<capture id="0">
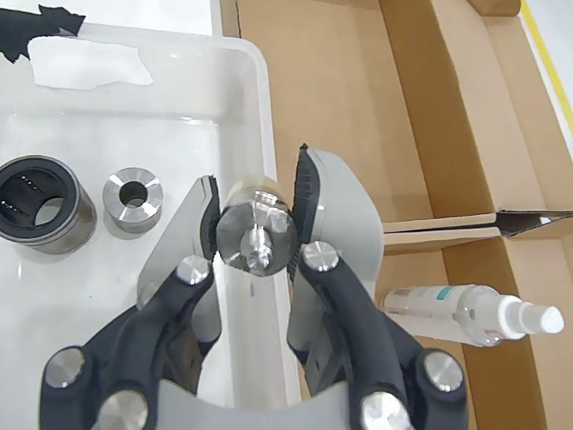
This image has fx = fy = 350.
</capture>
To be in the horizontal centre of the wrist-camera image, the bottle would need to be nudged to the left.
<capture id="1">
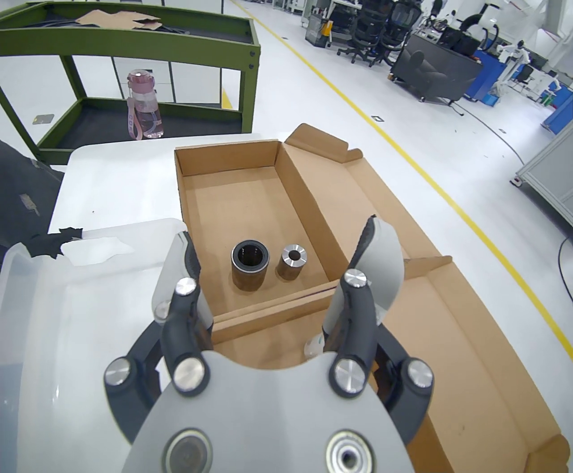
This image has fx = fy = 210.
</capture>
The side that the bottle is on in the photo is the left.
